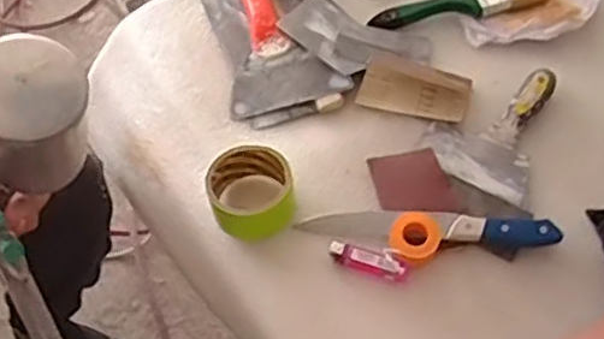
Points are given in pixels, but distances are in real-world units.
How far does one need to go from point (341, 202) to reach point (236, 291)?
146mm

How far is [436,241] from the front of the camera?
758mm

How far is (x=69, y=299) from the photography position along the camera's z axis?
1110 mm

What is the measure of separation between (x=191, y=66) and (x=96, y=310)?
58.1cm

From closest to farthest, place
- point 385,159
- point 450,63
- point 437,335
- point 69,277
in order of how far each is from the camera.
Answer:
point 437,335, point 385,159, point 450,63, point 69,277

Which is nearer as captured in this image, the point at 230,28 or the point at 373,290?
the point at 373,290

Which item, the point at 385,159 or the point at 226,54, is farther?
the point at 226,54

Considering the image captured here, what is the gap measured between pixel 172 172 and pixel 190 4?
0.254 meters

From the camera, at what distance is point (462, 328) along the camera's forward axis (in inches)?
28.10

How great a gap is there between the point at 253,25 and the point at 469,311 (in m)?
0.436

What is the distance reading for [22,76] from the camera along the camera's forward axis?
0.486 metres

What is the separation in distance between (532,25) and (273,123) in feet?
1.110

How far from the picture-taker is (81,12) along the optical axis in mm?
1737

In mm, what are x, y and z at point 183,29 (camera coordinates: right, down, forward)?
(-150, -177, 961)

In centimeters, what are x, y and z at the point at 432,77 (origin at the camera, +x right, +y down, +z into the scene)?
(15.2, -10.7, 88.9)

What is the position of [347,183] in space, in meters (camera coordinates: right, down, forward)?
(0.048, 0.015, 0.817)

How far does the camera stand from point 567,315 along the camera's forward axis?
727mm

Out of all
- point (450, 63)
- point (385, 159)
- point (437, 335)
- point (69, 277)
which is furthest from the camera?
point (69, 277)

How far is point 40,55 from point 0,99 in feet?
0.130

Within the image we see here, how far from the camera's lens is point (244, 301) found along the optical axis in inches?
29.28

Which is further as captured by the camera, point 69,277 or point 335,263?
point 69,277

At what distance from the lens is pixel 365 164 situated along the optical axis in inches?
32.82

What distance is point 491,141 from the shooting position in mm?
840
